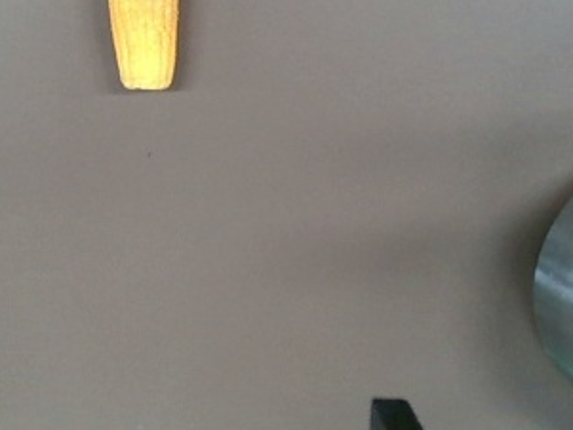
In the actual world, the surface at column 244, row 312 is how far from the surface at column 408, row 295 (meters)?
0.132
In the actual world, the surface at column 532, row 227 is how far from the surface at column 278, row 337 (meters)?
0.219
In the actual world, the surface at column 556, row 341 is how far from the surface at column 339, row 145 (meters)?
0.225
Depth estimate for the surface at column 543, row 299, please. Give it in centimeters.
60.1
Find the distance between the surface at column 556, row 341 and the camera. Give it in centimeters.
59.8
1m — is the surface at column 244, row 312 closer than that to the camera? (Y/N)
Y.
